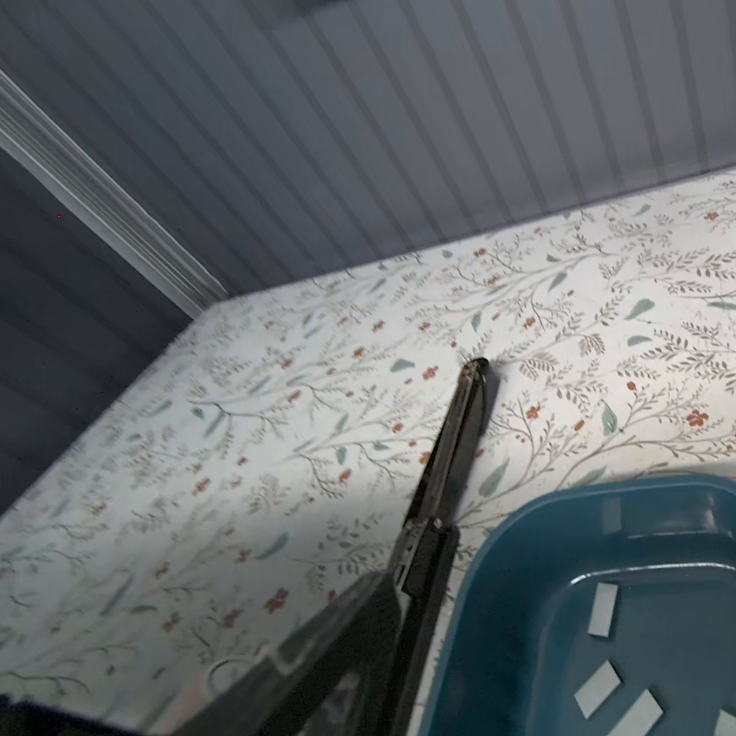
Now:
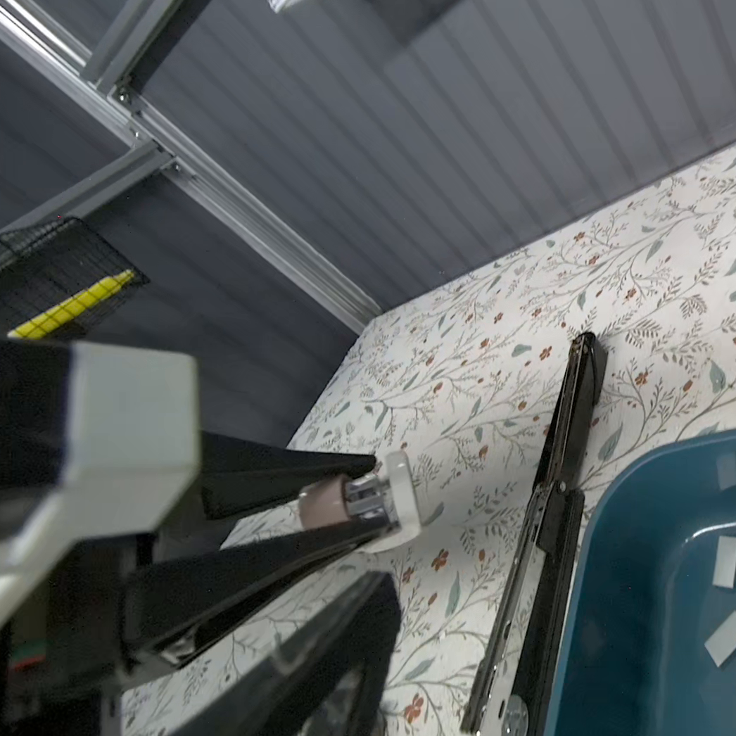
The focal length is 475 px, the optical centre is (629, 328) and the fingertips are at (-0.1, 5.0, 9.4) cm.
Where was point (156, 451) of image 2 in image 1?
out of view
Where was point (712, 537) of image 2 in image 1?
[591, 584]
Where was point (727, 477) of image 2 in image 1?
[610, 523]
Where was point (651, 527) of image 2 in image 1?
[531, 572]
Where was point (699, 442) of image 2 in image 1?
[589, 492]
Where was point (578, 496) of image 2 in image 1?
[453, 533]
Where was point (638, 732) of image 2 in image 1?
out of view
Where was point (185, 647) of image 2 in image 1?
out of view
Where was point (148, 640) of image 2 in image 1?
out of view
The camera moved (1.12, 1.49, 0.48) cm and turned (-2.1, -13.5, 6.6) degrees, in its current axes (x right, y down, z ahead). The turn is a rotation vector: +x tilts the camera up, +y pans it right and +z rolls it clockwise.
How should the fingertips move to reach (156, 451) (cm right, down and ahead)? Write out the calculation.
Match in image 1: out of view, so can't triangulate
Depth by eye ~ 10.0 cm
Right of the camera ~ -10.0 cm
Down from the camera ~ 2.4 cm
From the fingertips = (right, down, depth) - fingertips = (-10.0, 2.4, 10.0) - (-0.1, 5.0, 9.4) = (-9.9, -2.6, 0.6) cm
Between the fingers? no
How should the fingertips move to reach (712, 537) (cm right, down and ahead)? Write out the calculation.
Match in image 1: (591, 584)
Lens distortion: small, but non-square pixels can throw off triangulation
Depth by eye ~ 27.3 cm
Right of the camera ~ 4.8 cm
Down from the camera ~ 11.3 cm
From the fingertips = (right, down, depth) - fingertips = (4.8, 11.3, 27.3) - (-0.1, 5.0, 9.4) = (4.9, 6.3, 17.9) cm
Between the fingers? no
